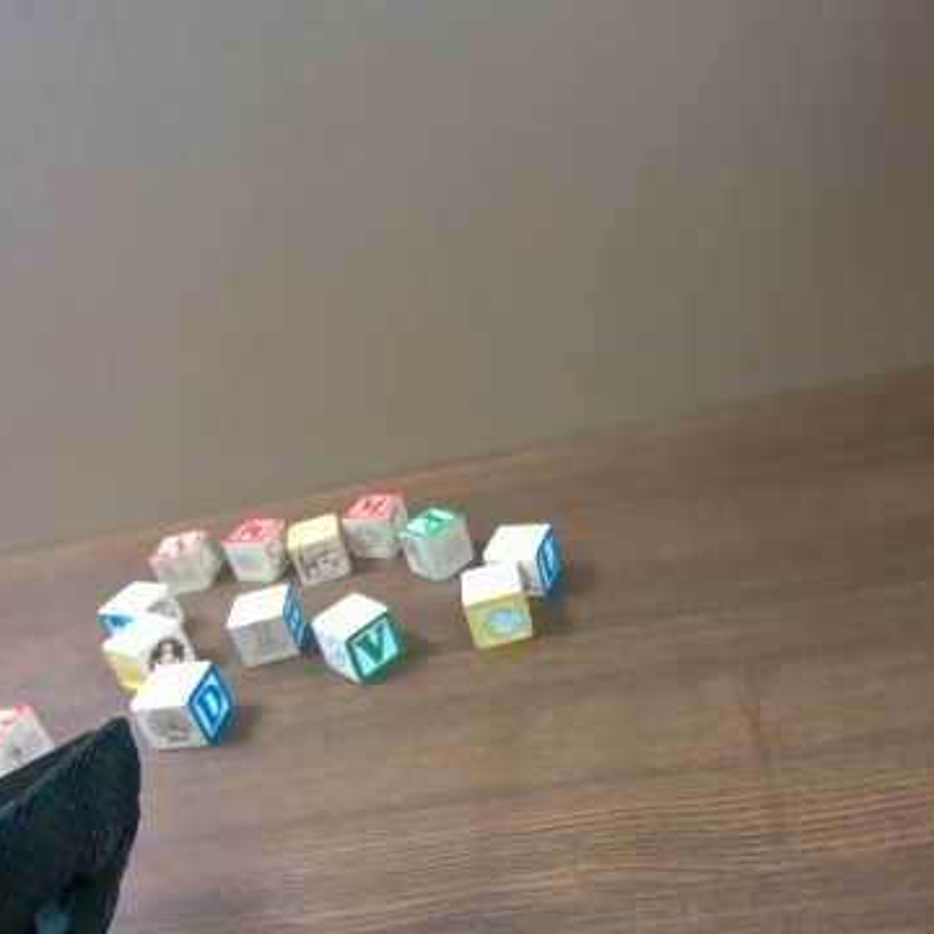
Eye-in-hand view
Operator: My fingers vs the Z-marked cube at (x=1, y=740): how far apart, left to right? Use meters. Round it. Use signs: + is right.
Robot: -0.26
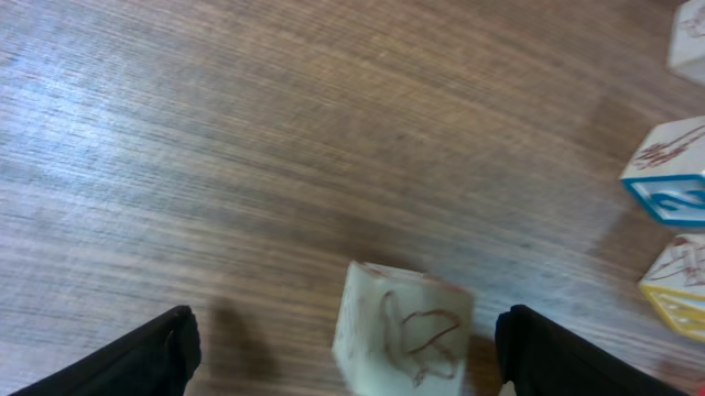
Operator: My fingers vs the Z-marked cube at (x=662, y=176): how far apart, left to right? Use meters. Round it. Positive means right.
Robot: 0.11
